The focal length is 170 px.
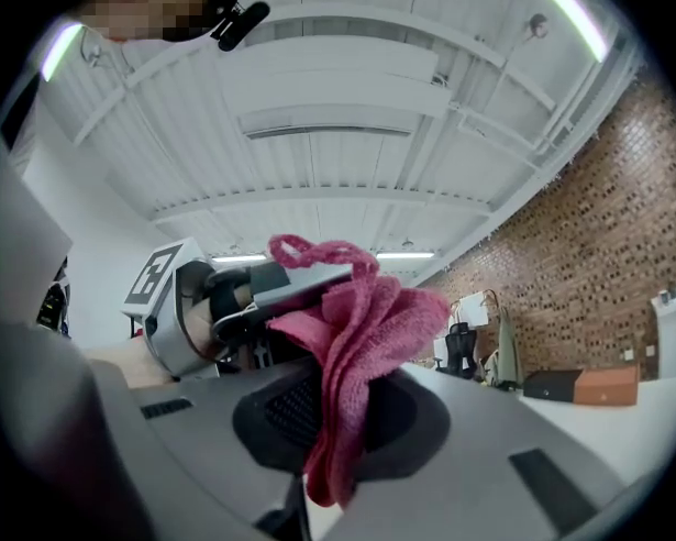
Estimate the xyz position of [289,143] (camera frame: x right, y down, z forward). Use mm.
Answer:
(-518, -1346, 1478)

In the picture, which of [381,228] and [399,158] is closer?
[399,158]

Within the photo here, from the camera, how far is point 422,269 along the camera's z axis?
4646 millimetres

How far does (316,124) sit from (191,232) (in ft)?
10.529

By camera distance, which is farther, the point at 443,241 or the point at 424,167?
the point at 443,241

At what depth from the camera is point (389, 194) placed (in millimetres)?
2059

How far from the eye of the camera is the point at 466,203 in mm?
2088

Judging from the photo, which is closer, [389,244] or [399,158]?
[399,158]

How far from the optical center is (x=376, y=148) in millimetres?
1554

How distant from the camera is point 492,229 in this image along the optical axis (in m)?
2.093

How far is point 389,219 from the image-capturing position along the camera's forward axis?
2710 mm

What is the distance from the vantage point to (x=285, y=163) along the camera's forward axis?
170.1cm

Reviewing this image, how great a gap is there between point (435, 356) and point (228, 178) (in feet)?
16.433

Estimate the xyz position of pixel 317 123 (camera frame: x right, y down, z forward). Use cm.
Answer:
(-17.3, -117.7, 107.2)

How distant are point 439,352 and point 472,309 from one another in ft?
5.056

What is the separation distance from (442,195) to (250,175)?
2.678 meters

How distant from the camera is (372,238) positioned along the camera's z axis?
3.262m

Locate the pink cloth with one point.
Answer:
(367,322)
